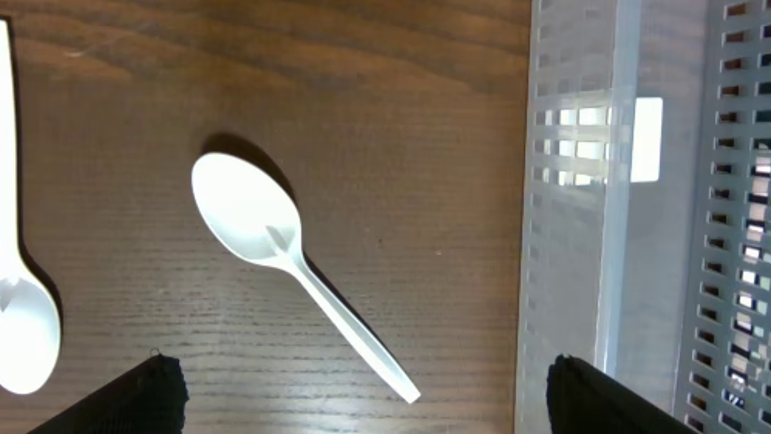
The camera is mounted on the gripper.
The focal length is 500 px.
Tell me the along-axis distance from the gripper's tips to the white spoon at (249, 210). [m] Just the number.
0.139
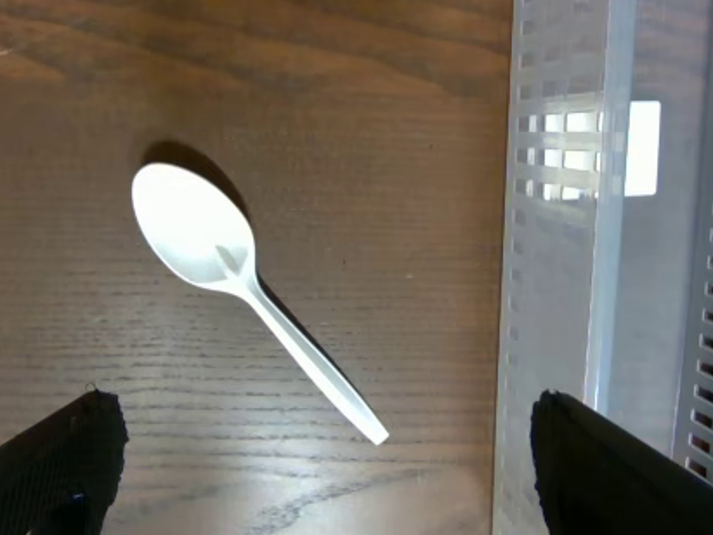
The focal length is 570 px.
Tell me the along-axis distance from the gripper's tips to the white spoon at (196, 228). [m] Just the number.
0.139
